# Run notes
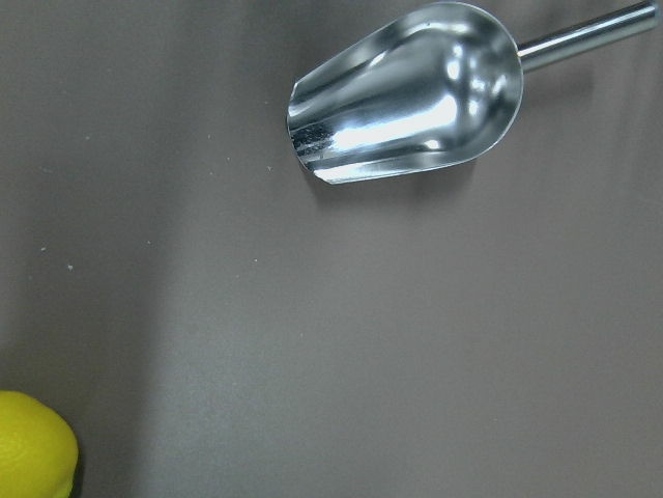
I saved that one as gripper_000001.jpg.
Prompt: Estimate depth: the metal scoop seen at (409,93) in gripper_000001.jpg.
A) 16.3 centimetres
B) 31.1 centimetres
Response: B

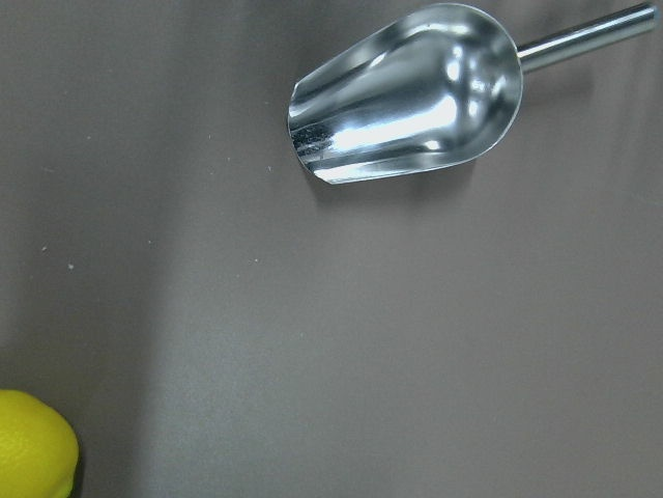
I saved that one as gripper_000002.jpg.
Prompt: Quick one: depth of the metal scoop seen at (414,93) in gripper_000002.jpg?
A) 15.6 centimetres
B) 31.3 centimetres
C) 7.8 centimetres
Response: B

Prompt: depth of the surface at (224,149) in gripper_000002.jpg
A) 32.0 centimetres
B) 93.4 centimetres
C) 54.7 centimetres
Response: A

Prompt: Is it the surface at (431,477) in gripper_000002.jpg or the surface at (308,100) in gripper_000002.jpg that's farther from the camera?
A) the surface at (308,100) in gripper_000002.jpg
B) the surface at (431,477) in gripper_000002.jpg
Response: B

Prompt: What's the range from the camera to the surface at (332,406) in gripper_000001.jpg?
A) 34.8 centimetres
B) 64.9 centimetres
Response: A

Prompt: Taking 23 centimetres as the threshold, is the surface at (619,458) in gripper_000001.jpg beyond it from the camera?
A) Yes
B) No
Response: A

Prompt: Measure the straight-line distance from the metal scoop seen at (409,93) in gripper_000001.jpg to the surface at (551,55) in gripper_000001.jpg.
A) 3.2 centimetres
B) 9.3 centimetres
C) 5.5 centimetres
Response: B

